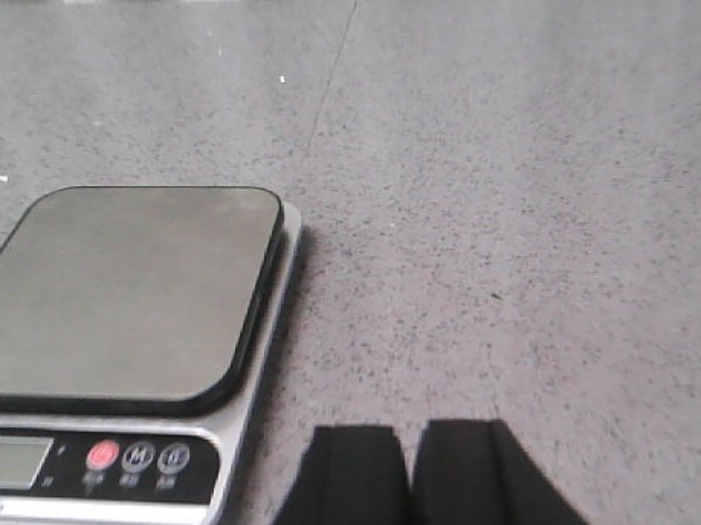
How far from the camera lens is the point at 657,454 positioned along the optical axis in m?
0.301

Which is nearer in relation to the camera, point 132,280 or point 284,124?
point 132,280

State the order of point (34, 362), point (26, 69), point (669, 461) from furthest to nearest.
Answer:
point (26, 69)
point (34, 362)
point (669, 461)

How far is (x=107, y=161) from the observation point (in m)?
0.502

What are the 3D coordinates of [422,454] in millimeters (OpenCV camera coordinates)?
(10, 26, 101)

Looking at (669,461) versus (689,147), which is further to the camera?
(689,147)

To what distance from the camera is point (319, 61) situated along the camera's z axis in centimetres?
57.9

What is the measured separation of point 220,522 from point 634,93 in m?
0.383

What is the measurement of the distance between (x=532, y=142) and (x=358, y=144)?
11.2 centimetres

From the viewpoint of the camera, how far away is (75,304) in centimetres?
35.2

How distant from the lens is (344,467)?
9.6 cm

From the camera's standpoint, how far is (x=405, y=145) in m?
0.485

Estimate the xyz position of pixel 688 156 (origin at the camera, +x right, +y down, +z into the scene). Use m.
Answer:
(0.203, -0.064, 0.445)

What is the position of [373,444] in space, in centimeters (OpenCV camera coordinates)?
(0.3, 2.5, 10.1)

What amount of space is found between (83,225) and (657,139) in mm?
338

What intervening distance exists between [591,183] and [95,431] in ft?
0.974

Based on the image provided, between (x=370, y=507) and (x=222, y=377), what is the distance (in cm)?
23.1

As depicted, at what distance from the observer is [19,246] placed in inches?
15.19

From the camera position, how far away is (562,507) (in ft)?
0.278

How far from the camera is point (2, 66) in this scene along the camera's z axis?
2.011 feet

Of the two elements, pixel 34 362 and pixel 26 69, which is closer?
pixel 34 362

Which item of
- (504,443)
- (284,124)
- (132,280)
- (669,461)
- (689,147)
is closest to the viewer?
(504,443)

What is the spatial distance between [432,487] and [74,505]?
237mm
